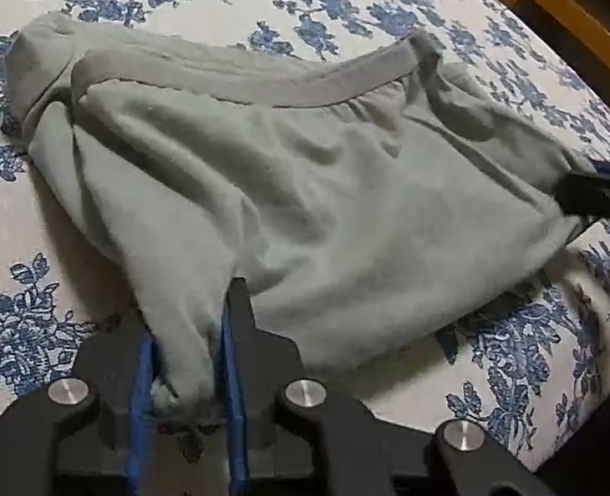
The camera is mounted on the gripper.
[request] Camera distance of the spot at (x=15, y=16)?
[reply] approximately 7.9 inches
[request] If you measured straight from the grey-green pants at (x=288, y=177) to the spot at (x=199, y=201) with a ruler, what would you get?
[reply] approximately 1.1 inches
[request] Distance of the grey-green pants at (x=288, y=177) from camera < 3 inches? Yes or no?
[reply] no
[request] Let me know the depth of the spot at (x=205, y=22).
[reply] approximately 9.6 inches
[request] Between the spot at (x=160, y=298) and the spot at (x=15, y=16), what's the distance?
[reply] approximately 7.3 inches
